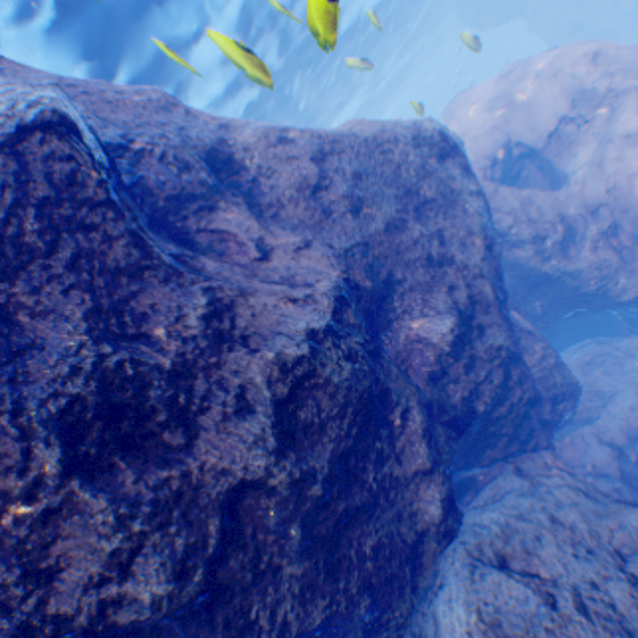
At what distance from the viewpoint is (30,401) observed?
394 centimetres

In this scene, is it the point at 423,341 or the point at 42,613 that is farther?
the point at 423,341

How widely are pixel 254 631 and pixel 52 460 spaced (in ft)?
6.47

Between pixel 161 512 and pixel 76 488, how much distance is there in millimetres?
548

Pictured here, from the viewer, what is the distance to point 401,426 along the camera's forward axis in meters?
5.97

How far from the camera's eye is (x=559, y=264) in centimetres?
1099

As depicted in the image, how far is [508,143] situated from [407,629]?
1059 cm

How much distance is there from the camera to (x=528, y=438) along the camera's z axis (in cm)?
828

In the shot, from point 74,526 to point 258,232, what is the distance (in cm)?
353

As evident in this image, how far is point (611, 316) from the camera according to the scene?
44.4ft

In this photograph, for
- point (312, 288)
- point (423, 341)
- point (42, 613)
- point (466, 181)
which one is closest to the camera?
point (42, 613)

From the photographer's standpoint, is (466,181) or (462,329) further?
(466,181)

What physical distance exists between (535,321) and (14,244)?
9936 millimetres

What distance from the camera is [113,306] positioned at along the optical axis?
4.61 metres

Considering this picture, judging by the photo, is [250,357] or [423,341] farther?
[423,341]

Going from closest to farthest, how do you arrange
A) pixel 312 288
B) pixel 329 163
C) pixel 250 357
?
pixel 250 357, pixel 312 288, pixel 329 163

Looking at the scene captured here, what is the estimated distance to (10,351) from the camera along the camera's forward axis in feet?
13.2

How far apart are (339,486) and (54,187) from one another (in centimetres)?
307

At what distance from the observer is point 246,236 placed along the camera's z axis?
252 inches

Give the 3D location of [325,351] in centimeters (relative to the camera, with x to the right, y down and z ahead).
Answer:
(7, 28, 520)

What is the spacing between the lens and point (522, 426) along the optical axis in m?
8.19

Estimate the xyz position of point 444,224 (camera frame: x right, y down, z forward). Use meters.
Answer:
(1.62, -1.18, 8.08)

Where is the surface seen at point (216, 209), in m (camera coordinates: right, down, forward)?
(-1.03, -1.11, 6.61)
